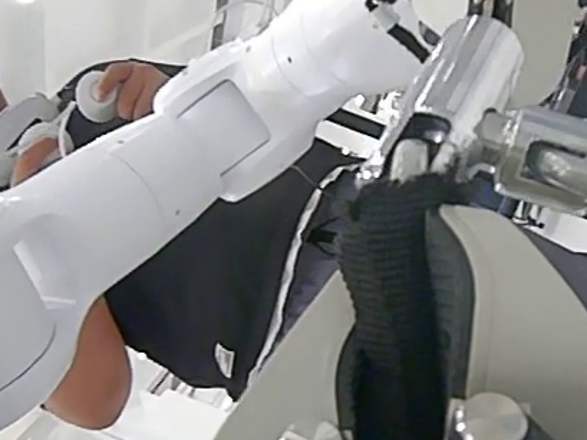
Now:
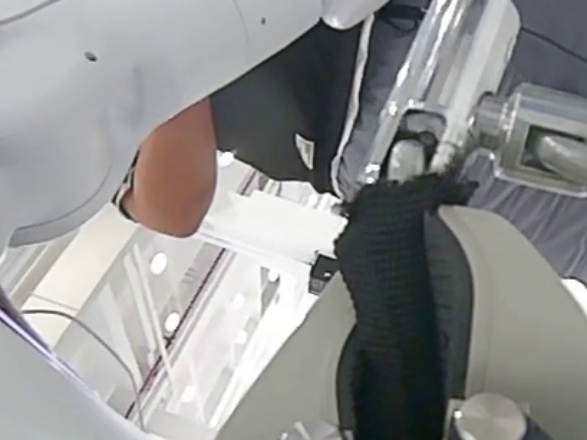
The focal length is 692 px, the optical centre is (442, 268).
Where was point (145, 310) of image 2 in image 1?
out of view
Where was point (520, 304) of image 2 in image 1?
moved
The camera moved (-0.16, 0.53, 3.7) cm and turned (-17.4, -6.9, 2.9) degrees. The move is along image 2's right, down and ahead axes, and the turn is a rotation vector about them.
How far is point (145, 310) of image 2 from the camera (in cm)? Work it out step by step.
Match in image 1: out of view, so can't triangulate
Depth by eye ≈ 447.1 cm
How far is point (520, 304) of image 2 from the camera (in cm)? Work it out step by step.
Match in image 1: it moved, so can't triangulate
Depth by eye ≈ 10.4 cm
